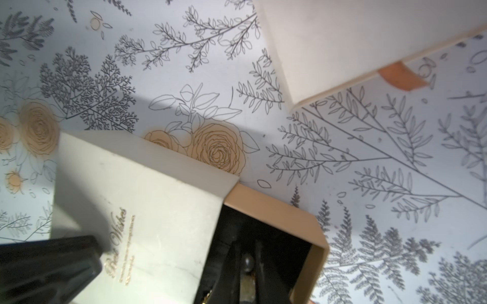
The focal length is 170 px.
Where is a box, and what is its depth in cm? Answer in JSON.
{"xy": [136, 194], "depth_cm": 8.5}
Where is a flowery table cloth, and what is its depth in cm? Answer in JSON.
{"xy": [161, 70], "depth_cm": 11.2}
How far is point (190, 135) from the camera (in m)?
0.114
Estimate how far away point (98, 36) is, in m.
0.117
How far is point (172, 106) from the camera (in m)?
0.114
